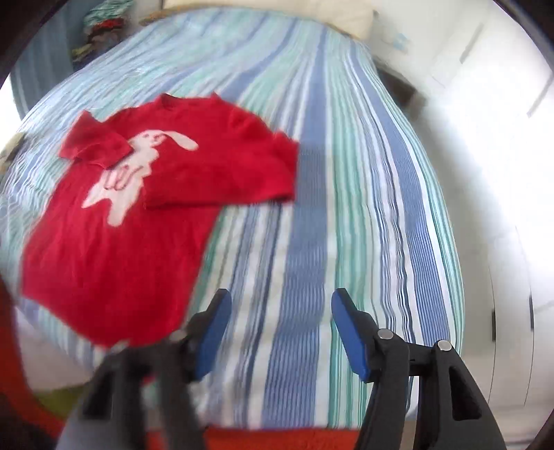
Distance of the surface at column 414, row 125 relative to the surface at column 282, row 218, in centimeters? Roughly 172.0 cm.
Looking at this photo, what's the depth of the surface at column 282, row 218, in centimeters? 28.2 cm.
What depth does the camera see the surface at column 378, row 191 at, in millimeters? Somewhere near 333 mm.
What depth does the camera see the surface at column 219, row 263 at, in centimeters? Looks like 24.1 cm.
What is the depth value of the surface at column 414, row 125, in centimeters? Looks like 129.2 cm.
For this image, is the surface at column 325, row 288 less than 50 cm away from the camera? Yes.
